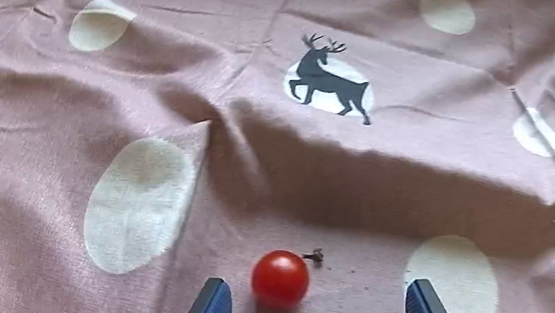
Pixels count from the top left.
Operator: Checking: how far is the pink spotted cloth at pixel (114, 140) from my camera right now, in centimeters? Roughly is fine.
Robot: About 17 centimeters
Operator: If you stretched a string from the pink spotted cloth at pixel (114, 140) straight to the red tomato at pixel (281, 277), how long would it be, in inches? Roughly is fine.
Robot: About 5 inches
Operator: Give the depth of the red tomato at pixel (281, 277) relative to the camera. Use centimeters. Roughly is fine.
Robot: About 16 centimeters
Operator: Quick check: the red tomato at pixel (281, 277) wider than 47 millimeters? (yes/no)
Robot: No
